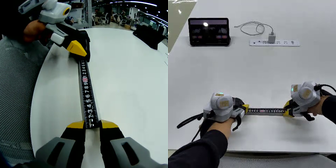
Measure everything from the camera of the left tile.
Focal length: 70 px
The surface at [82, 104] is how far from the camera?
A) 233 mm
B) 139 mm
B
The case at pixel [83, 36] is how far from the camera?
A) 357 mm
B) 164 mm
B
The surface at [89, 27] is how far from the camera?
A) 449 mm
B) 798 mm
B
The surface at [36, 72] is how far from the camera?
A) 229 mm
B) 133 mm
A
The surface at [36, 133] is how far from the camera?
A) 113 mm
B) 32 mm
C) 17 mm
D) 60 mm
A
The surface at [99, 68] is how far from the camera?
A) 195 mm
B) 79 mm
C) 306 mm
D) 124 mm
A
